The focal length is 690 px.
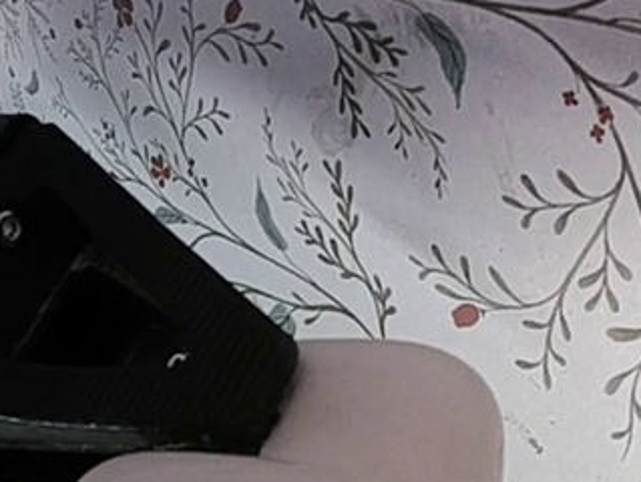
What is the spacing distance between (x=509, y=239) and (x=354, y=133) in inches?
2.39

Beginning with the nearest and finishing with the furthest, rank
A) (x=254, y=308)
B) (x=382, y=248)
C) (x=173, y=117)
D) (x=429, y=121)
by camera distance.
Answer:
(x=254, y=308) → (x=429, y=121) → (x=382, y=248) → (x=173, y=117)

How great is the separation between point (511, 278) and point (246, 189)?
0.12 meters

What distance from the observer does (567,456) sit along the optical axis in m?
0.18

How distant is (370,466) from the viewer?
3.27 inches

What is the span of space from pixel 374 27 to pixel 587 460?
0.447ft

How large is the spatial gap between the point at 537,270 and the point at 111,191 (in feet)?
0.37

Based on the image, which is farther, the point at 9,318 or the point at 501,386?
the point at 501,386

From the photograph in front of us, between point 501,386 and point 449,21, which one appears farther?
point 501,386

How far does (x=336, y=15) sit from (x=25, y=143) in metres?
0.11

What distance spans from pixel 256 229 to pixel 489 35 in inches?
5.06

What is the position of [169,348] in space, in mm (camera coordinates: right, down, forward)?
(-23, 16, 102)

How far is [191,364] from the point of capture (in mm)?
95

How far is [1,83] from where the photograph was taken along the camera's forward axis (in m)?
0.44

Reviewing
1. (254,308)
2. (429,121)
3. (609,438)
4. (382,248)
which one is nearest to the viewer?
(254,308)

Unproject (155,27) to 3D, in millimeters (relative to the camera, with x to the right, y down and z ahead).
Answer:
(-67, -91, 275)

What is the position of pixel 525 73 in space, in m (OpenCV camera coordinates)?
(0.051, -0.042, 0.163)

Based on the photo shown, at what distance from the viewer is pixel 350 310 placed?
0.24m

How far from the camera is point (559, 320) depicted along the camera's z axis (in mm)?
175

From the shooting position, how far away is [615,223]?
156 mm

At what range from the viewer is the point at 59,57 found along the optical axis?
1.159 feet

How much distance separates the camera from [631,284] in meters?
0.16

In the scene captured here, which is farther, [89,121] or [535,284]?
[89,121]
